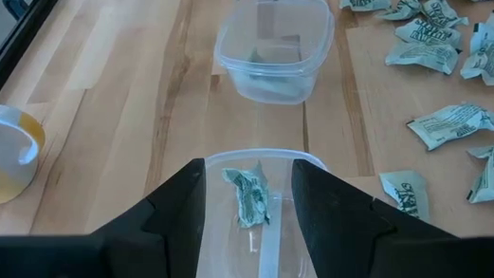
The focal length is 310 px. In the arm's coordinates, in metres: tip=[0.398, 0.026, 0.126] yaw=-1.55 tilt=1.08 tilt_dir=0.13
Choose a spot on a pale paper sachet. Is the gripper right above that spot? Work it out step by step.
Pale paper sachet: pixel (464, 119)
Spot straight below the gripper: (277, 264)
Offset right in the image ≈ 0.139 m
Offset up in the image ≈ 0.079 m
Image right, in the arm's axes = (cos(yaw), sin(yaw)) = (cos(-1.55), sin(-1.55)) = (0.021, -1.000)
Image up, in the arm's axes = (-sin(yaw), cos(yaw)) = (1.000, 0.021)
Move = offset right × image right + offset up × image up = 0.139 × (0.021, -1.000) + 0.079 × (1.000, 0.021) = (0.082, -0.137) m
Goal = tip + move = (0.398, 0.026) + (0.082, -0.137) = (0.480, -0.111) m
Distance to move = √(0.082² + (-0.137)²) = 0.160 m
Lined up (within 0.02 m)? 0.160 ≥ 0.02, so no
